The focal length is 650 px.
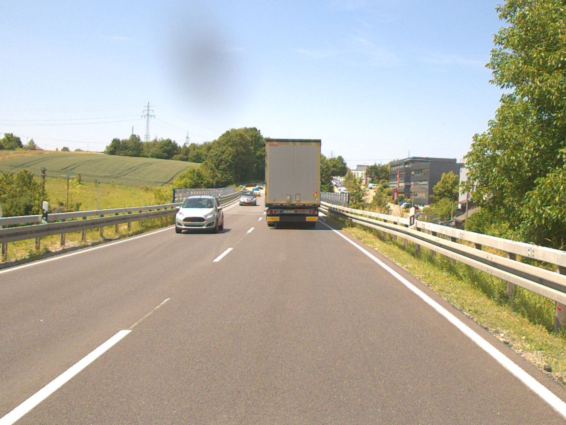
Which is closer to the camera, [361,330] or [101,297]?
[361,330]

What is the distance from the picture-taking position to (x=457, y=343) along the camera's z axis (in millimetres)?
6860

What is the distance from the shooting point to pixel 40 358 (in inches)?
252

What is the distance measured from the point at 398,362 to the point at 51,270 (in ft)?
31.7

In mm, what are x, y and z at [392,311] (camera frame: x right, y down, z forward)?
(1486, 1280, 8792)

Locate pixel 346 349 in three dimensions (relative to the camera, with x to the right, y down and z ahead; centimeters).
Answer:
(65, 132, 661)

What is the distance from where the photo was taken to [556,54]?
57.4 feet

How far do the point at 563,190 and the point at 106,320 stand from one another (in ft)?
42.6

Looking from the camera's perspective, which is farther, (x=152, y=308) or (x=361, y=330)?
(x=152, y=308)

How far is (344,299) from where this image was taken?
9860 millimetres

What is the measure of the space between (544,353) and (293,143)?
2306cm

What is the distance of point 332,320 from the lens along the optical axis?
27.2ft

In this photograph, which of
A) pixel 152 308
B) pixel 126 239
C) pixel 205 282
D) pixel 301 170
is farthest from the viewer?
pixel 301 170

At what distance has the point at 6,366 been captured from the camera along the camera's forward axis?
239 inches

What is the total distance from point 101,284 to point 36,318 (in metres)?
3.21

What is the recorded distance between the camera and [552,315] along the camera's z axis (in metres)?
8.27

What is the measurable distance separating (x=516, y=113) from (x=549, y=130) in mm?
1217

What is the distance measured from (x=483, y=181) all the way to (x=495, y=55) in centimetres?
481

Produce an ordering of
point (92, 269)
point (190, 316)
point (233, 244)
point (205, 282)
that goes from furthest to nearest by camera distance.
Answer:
point (233, 244) → point (92, 269) → point (205, 282) → point (190, 316)

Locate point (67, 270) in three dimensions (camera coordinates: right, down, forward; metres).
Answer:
(-4.46, 1.14, 13.87)

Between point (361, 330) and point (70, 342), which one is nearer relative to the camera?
point (70, 342)

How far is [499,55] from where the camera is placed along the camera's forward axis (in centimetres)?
2400

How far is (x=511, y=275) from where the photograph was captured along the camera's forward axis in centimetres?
893
